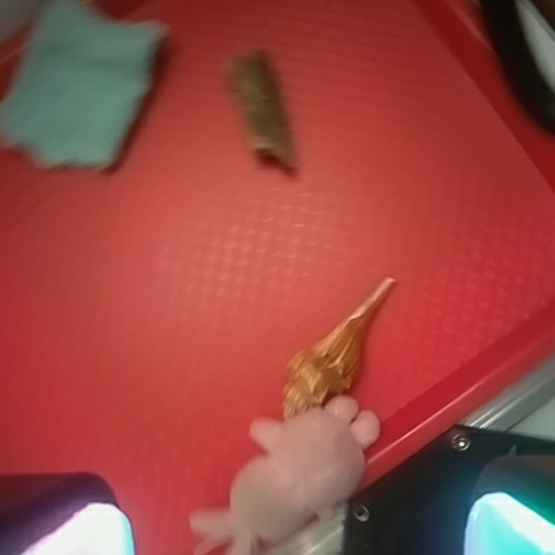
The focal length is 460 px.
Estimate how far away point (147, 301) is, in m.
0.246
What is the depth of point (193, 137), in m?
0.247
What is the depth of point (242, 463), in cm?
24.2
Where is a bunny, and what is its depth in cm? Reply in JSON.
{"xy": [312, 467], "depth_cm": 20.7}
